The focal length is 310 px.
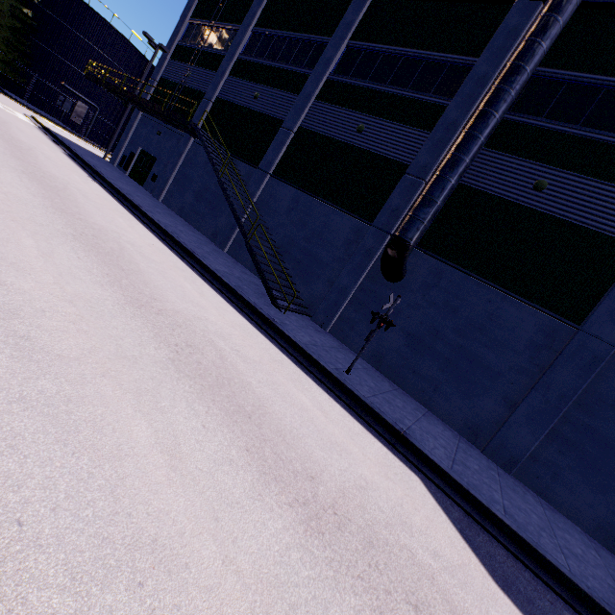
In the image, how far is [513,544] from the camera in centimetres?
603

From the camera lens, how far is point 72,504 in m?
2.44

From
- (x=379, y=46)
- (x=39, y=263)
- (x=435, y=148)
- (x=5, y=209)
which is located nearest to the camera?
(x=39, y=263)

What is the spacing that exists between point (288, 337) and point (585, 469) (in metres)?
9.51

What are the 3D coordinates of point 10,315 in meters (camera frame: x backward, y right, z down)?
(-3.89, -3.76, 0.10)

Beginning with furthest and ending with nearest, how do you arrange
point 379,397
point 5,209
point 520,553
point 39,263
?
point 379,397 → point 5,209 → point 520,553 → point 39,263

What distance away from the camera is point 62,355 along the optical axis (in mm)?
3807

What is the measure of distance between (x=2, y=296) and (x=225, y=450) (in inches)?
143

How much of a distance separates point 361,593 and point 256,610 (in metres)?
1.32

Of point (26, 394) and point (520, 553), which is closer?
point (26, 394)

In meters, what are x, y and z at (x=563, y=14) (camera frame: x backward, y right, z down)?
(-9.98, 8.31, -9.49)

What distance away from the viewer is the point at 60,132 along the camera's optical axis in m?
24.8

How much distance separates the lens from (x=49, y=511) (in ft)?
7.59

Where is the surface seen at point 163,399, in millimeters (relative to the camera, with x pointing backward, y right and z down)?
(-4133, -1931, 1233)

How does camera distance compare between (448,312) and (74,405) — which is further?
(448,312)

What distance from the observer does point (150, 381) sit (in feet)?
14.1

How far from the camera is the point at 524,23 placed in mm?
11602

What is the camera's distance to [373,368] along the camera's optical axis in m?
12.3

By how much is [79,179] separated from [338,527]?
1699cm

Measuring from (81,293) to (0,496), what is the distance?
3.88 meters

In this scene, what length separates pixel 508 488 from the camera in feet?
27.5

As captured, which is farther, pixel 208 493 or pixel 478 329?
pixel 478 329

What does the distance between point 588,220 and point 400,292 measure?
627 cm
